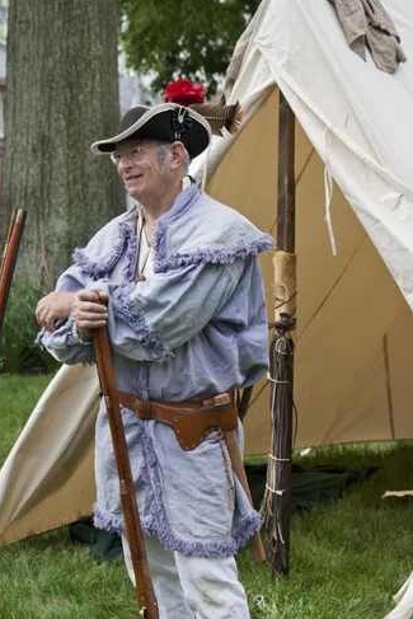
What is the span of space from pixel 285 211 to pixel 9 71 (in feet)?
16.6

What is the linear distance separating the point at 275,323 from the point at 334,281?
128 cm

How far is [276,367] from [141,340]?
1.44m

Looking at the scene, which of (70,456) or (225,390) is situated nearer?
(225,390)

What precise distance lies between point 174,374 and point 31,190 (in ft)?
19.4

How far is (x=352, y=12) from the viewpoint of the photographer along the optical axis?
4240mm

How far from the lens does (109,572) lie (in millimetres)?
4308

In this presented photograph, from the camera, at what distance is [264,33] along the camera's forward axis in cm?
420

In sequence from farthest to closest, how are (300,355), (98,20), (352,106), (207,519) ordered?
(98,20)
(300,355)
(352,106)
(207,519)

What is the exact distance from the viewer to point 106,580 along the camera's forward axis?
4.23 meters

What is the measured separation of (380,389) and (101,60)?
3.96 metres

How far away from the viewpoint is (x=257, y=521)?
3.13m

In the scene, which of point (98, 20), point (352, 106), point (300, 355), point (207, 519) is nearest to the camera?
point (207, 519)

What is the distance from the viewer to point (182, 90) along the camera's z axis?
3253mm

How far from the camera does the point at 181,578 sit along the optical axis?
10.0ft

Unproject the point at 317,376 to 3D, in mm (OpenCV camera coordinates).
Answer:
(571, 347, 5682)

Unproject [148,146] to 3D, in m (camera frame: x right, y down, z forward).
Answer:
(-0.16, -0.46, 3.07)

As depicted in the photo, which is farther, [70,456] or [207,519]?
[70,456]

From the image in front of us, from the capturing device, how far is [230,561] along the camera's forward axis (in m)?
3.04

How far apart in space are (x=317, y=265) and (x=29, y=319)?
3.65 m

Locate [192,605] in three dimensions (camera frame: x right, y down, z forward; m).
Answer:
(-0.04, 0.81, 3.04)

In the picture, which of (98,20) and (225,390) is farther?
(98,20)

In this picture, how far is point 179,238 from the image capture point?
3.02m
